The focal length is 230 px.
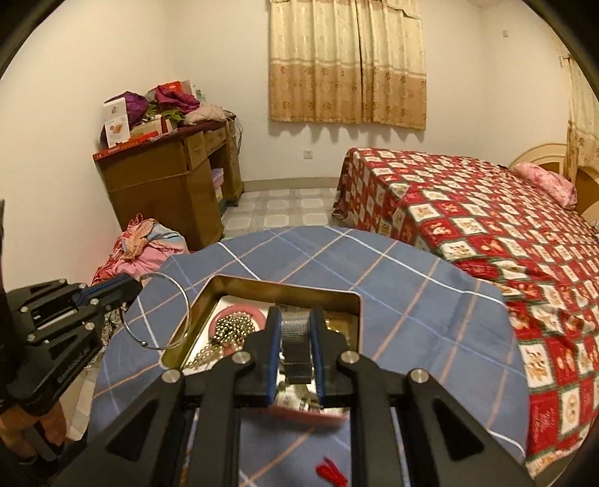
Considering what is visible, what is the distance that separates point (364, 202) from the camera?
101.8 cm

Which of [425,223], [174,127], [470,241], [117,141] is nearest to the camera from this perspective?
[470,241]

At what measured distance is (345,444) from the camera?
162 millimetres

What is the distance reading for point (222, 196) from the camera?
1909 millimetres

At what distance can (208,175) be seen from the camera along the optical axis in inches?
49.68

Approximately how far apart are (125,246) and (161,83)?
1.55 meters

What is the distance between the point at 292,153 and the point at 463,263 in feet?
6.62

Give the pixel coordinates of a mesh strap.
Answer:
(295,330)

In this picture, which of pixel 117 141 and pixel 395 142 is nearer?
pixel 117 141

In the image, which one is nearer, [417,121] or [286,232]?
[286,232]

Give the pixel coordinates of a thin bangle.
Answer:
[157,313]

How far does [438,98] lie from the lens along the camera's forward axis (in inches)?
61.87

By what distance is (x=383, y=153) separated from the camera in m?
1.11

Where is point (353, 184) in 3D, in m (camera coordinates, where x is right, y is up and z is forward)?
(0.344, 0.396, 1.213)

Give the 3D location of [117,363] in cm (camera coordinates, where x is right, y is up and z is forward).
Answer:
(-23.6, -14.6, 21.6)

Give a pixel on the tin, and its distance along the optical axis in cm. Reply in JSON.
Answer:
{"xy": [221, 283], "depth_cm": 31.1}

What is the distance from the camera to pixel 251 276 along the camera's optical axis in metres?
0.36

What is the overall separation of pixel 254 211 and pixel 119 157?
120.4 centimetres

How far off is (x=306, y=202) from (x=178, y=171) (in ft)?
4.07

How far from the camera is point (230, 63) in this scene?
1471mm
